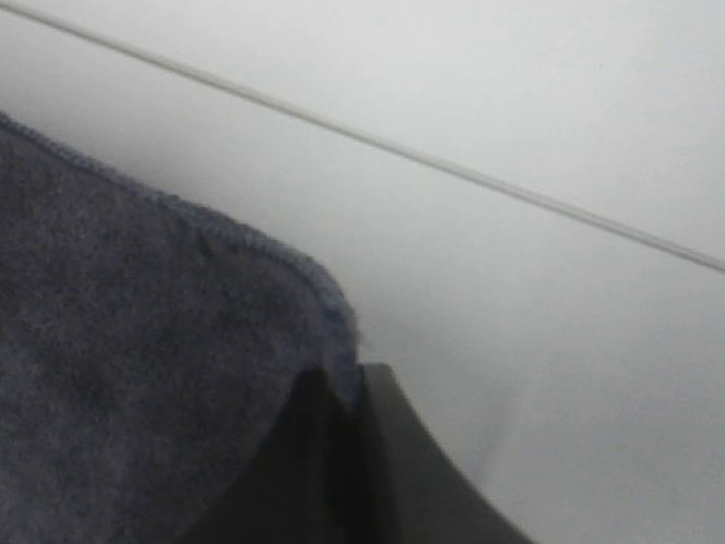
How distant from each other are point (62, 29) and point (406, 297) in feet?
0.531

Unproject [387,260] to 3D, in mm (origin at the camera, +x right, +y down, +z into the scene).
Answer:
(8, -4, 238)

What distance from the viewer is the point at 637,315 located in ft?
0.755

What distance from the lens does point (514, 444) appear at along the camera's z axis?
222 millimetres

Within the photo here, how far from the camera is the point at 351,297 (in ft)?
0.780

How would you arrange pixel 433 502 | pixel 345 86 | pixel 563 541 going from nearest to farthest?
pixel 433 502
pixel 563 541
pixel 345 86

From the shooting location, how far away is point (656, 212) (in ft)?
0.788

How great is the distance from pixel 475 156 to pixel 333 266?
60mm

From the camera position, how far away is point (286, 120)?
255mm

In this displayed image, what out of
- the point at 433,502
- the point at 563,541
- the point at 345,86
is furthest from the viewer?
the point at 345,86

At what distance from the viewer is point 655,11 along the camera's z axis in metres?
0.256

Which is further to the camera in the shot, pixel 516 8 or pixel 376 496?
pixel 516 8

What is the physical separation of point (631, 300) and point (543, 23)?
0.328 ft

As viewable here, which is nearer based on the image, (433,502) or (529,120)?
(433,502)

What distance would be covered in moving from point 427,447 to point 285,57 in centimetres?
19.7

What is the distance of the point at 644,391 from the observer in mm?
224

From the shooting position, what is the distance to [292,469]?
0.286ft

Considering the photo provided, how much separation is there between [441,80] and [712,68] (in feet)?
0.290

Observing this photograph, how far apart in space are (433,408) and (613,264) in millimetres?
72

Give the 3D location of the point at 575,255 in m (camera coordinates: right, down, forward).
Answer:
(0.067, -0.005, 0.237)

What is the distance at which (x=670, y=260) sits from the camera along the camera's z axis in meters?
0.235

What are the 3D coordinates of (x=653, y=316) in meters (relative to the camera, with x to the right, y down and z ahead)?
(0.087, 0.013, 0.230)

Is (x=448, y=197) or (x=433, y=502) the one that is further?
(x=448, y=197)
